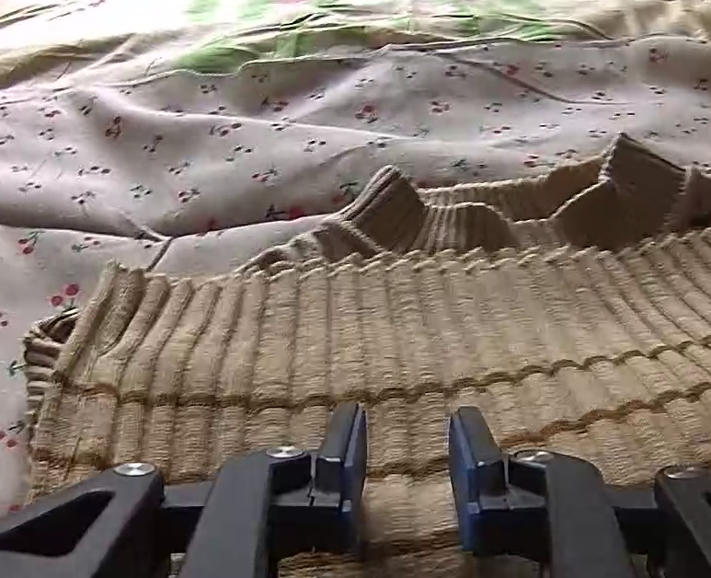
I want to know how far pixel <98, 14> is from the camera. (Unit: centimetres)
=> 69.7
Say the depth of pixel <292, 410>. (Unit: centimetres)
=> 19.0
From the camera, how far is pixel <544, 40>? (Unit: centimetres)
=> 46.7
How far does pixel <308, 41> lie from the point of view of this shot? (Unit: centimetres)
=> 47.0
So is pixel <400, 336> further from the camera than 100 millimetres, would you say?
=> Yes
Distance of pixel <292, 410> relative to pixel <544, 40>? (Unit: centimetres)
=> 38.4
